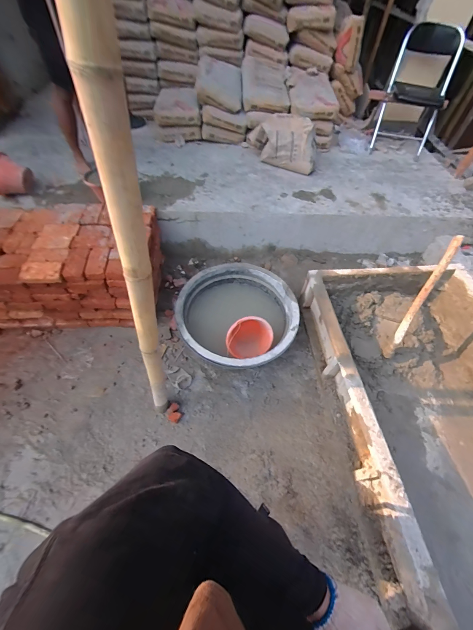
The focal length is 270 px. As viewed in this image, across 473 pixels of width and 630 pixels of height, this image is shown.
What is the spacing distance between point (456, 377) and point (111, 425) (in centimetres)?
207.7

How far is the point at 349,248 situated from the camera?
2.238 meters

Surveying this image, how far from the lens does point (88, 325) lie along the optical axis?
5.880ft

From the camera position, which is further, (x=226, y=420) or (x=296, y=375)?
(x=296, y=375)

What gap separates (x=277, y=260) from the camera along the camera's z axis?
2271 mm

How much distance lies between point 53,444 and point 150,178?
6.267 ft

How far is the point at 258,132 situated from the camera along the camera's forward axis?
2349mm

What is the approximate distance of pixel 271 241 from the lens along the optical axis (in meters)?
2.192

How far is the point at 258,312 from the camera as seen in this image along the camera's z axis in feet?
6.206

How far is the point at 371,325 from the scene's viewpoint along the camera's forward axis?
67.56 inches

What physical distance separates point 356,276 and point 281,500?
52.30 inches

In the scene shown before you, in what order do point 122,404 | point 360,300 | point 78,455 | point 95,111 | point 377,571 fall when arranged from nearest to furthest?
point 95,111
point 377,571
point 78,455
point 122,404
point 360,300

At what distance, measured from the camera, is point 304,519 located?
1.255m

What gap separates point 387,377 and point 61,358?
198.5cm

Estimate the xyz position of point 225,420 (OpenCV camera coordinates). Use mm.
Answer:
(-61, 579, 1485)

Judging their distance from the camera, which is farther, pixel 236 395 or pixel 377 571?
pixel 236 395

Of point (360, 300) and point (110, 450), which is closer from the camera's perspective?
point (110, 450)

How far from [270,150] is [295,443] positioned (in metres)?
2.291

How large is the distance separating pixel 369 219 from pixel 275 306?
1.033 m

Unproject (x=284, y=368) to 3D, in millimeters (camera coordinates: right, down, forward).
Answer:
(299, 333, 1671)

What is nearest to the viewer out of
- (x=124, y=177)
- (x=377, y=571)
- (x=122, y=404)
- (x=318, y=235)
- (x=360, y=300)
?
(x=124, y=177)

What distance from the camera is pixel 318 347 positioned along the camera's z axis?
167.5 cm

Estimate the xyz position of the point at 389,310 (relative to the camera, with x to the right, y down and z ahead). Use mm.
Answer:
(1012, -29, 1784)
